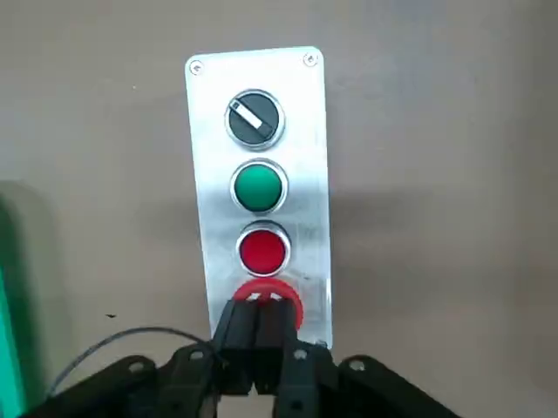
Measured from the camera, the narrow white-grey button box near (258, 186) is 171 millimeters away.
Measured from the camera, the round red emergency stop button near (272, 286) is 174 millimeters away.
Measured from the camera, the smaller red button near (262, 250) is 174 millimeters away.
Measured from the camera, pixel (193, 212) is 253 millimeters away.
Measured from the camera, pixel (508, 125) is 230 millimeters away.
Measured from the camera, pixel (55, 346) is 280 millimeters away.
